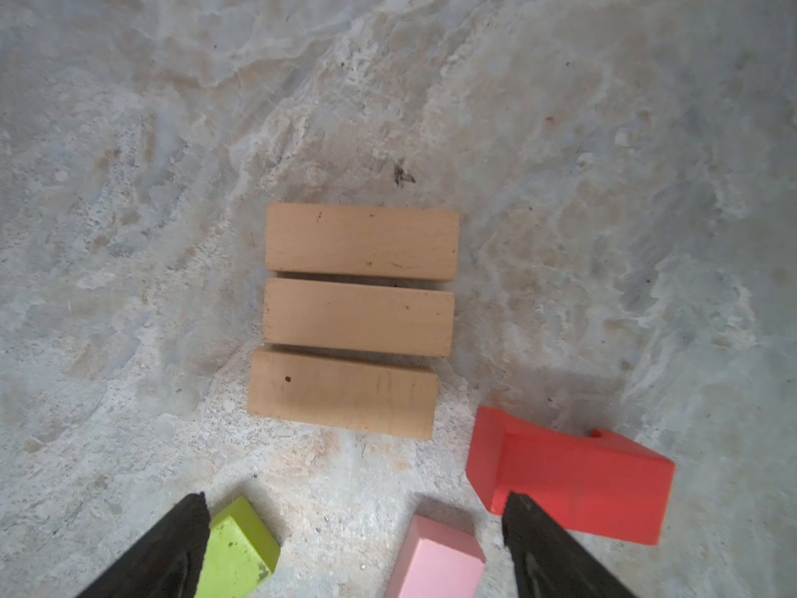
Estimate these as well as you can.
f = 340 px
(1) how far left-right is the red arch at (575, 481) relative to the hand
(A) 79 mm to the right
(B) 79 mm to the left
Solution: A
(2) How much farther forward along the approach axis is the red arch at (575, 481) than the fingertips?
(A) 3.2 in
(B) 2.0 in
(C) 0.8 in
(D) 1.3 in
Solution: C
